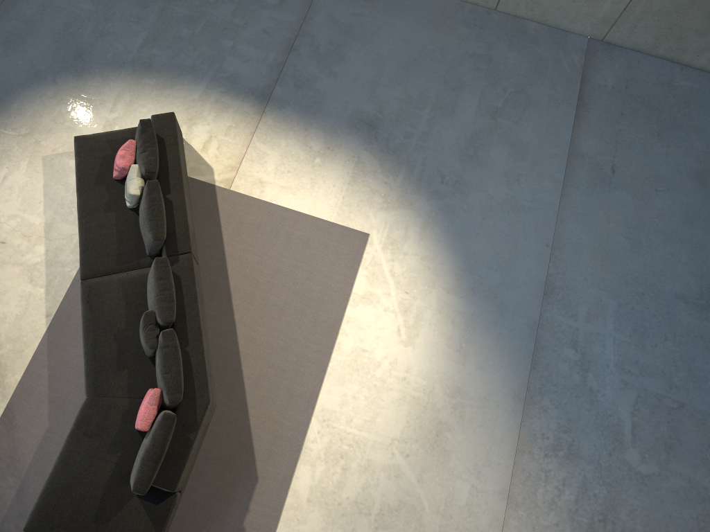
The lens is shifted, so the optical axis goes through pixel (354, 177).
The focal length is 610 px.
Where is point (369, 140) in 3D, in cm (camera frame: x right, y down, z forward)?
(17, -41, 689)

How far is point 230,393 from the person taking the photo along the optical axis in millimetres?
5656

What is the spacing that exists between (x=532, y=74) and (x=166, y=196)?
14.9ft

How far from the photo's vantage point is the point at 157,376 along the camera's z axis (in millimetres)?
5160

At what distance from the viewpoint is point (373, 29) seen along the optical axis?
24.8 feet

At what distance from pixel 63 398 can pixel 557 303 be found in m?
4.84

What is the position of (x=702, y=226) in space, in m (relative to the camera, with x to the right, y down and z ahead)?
(3.85, 0.55, 6.74)

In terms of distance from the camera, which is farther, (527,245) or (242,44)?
(242,44)

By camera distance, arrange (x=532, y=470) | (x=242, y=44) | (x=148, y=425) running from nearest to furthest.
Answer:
1. (x=148, y=425)
2. (x=532, y=470)
3. (x=242, y=44)

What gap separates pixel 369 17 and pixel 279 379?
14.5 feet

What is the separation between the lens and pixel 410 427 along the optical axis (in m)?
5.65

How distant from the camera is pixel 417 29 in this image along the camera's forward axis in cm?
759

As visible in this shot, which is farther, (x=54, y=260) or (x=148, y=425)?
(x=54, y=260)

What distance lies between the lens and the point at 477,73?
7.39 metres

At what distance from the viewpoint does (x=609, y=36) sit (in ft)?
25.0

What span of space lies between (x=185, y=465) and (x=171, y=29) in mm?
4837

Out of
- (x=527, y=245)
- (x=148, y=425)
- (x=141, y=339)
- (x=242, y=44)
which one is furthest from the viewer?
(x=242, y=44)

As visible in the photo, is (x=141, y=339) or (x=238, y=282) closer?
(x=141, y=339)

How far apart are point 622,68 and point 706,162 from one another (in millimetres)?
1484

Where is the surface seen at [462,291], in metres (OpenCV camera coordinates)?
(1.10, 1.17, 6.23)

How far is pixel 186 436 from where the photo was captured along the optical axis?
4.97 meters

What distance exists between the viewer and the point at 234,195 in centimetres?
648

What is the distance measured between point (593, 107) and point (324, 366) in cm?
438
